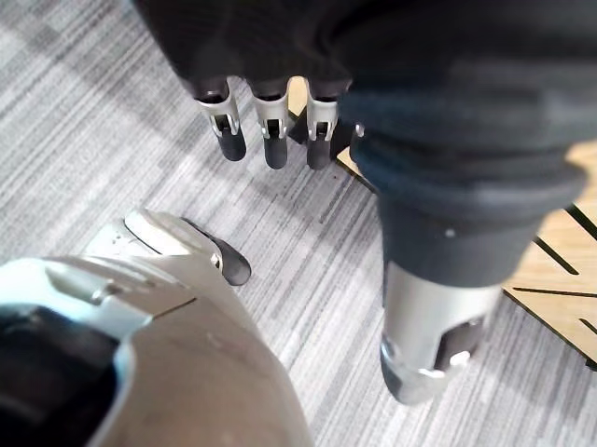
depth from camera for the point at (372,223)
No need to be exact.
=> 25 in
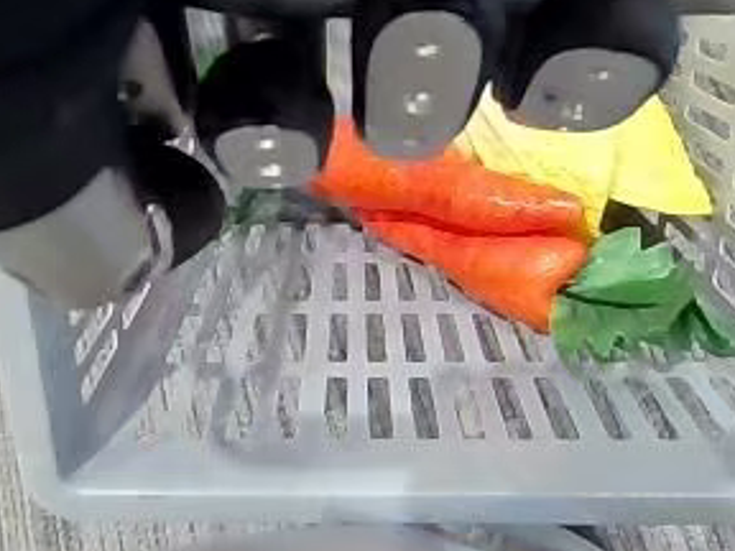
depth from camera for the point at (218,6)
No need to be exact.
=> 3 in
